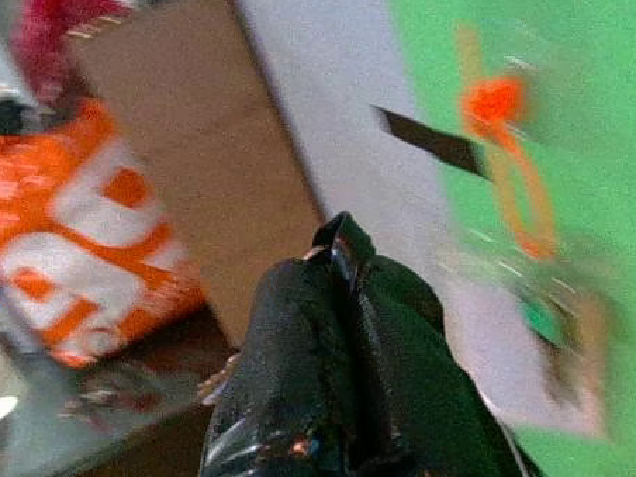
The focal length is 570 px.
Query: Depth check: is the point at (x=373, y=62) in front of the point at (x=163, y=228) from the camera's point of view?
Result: yes
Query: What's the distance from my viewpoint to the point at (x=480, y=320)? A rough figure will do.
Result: about 23 centimeters
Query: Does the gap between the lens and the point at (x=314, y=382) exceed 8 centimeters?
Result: no
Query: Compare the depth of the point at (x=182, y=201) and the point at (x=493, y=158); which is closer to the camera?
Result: the point at (x=493, y=158)
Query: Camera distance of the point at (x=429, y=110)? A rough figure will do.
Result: about 27 centimeters
